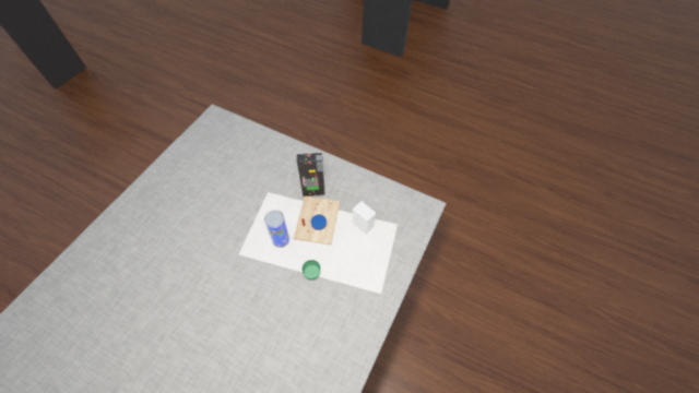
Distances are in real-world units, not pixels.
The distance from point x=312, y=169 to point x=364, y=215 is 19 centimeters.
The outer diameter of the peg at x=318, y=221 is 5 centimeters.
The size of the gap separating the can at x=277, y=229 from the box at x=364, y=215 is 19 centimeters.
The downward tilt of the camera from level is 58°.
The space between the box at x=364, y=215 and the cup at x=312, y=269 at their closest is 16 centimeters.
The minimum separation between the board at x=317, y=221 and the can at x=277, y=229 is 1 centimeter.
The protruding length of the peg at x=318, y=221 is 1 centimeter.
